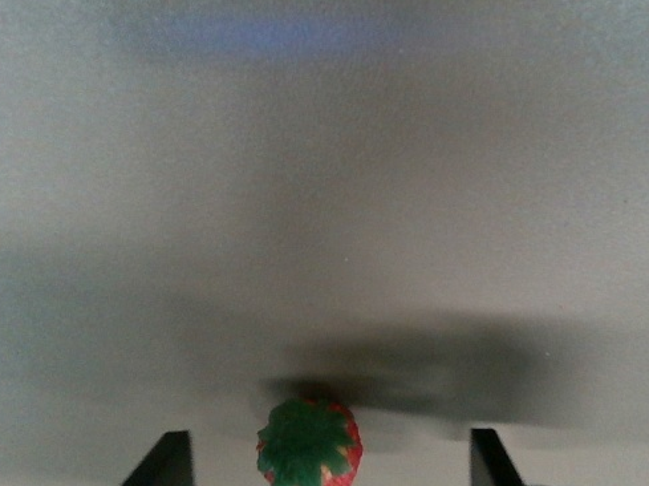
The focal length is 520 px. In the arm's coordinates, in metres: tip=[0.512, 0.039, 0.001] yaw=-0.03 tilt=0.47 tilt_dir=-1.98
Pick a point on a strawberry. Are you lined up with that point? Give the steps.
Strawberry: at (311, 446)
Going straight down, the gripper lands at: (331, 442)
Error right in the picture ≈ -0.002 m
Error up in the picture ≈ 0.014 m
Picture right, in the arm's axes = (cos(yaw), sin(yaw)) = (cos(-0.03), sin(-0.03)) = (1.000, -0.030)
Picture up, in the arm's axes = (-sin(yaw), cos(yaw)) = (0.030, 1.000)
Move = error right · picture right + error up · picture up = -0.002 · (1.000, -0.030) + 0.014 · (0.030, 1.000) = (-0.002, 0.014) m
New position = tip + move = (0.512, 0.039) + (-0.002, 0.014) = (0.510, 0.053) m
Length of the move = √((-0.002)² + 0.014²) = 0.014 m
Lined up (within 0.02 m)? 0.014 < 0.02, so yes
